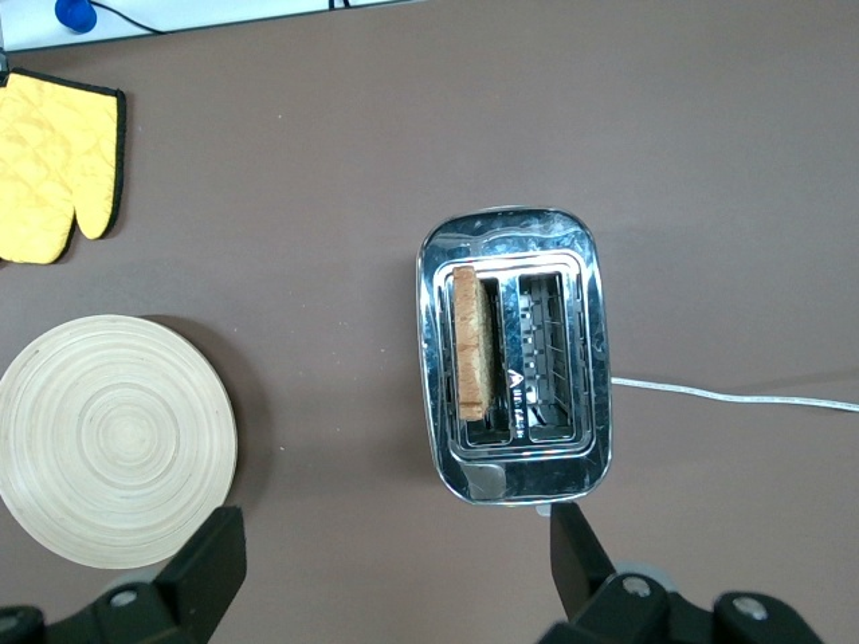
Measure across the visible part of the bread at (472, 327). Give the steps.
Real size ≈ 12.2 cm
Edge pixels: (469, 266), (477, 418)
Apparent size = √((477 - 469)² + (418 - 266)²) = 152 px
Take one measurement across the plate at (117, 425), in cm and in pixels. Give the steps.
Real size ≈ 30.7 cm
Edge pixels: (118, 315), (118, 568)
Apparent size = 568 - 315 = 253 px
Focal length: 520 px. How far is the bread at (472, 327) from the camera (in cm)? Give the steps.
Distance = focal length · real size / apparent size = 520 · 12.2 / 152 = 41.7 cm
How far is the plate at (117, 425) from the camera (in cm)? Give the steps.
Distance = focal length · real size / apparent size = 520 · 30.7 / 253 = 63.1 cm
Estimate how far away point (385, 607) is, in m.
0.625
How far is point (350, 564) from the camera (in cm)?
62.8
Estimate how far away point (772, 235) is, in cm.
58.5
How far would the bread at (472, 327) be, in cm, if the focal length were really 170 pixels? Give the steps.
Distance = focal length · real size / apparent size = 170 · 12.2 / 152 = 13.6 cm
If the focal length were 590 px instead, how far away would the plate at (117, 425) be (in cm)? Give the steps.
Distance = focal length · real size / apparent size = 590 · 30.7 / 253 = 71.6 cm
